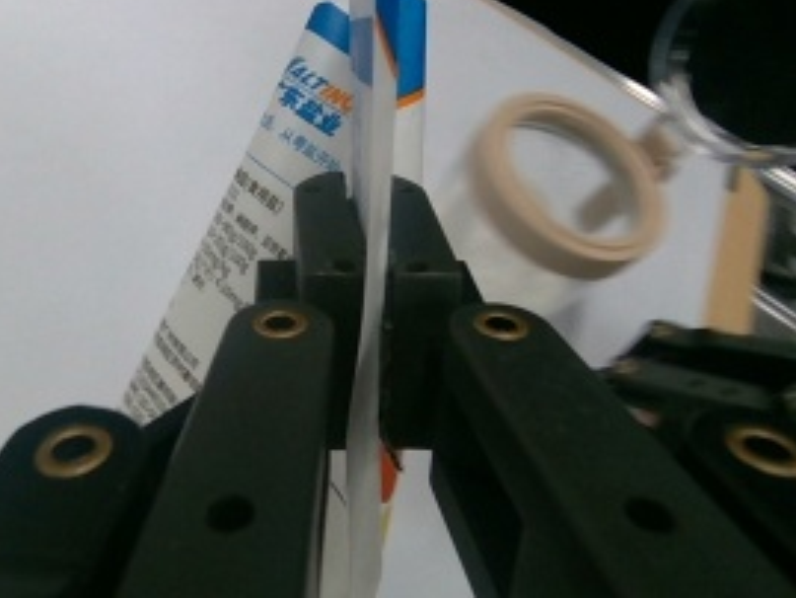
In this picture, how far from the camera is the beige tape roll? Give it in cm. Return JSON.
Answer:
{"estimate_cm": 23.0}
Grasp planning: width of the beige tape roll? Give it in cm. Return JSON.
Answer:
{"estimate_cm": 7.4}
